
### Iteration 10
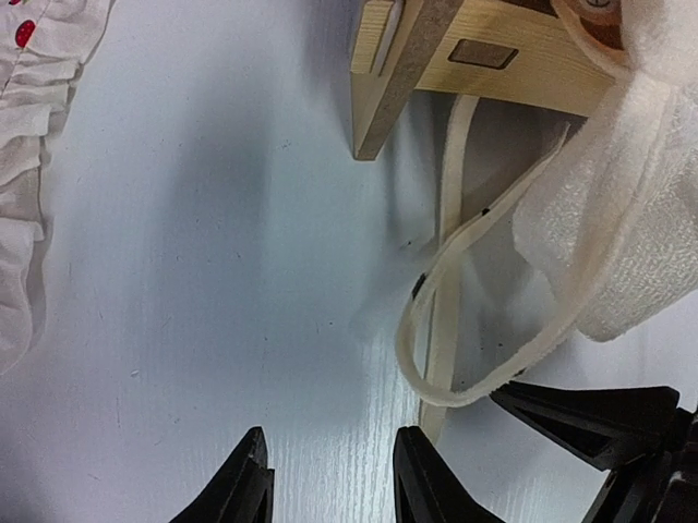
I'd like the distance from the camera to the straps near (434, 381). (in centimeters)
16.1

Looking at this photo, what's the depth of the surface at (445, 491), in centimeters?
6.1

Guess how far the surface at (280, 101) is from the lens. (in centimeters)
17.2


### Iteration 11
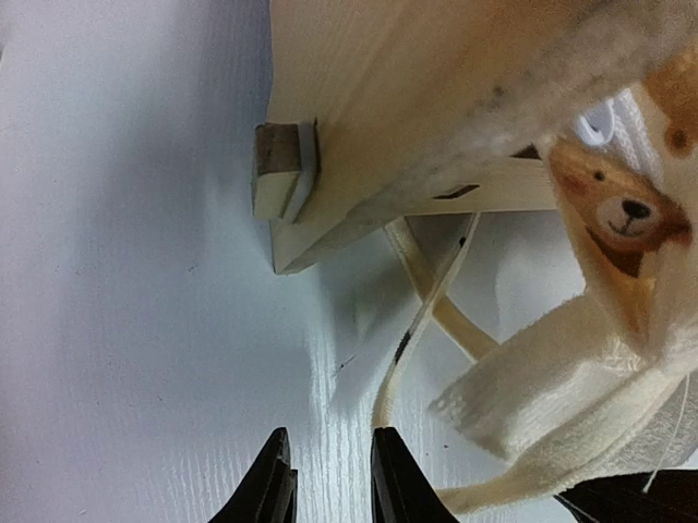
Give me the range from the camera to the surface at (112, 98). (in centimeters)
14.1

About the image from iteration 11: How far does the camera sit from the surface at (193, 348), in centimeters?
13.8

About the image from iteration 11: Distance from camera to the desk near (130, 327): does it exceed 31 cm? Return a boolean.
false

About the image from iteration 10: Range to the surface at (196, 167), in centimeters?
16.4

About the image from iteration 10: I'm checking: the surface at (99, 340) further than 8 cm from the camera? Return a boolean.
true

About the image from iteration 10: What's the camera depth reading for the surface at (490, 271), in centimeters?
17.0

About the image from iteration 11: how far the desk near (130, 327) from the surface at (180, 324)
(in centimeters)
2.2

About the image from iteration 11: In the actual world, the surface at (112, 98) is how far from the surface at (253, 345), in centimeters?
13.2

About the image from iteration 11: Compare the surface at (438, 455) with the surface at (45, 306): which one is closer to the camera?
surface at (45, 306)

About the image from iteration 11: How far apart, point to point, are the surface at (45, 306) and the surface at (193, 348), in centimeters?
7.1

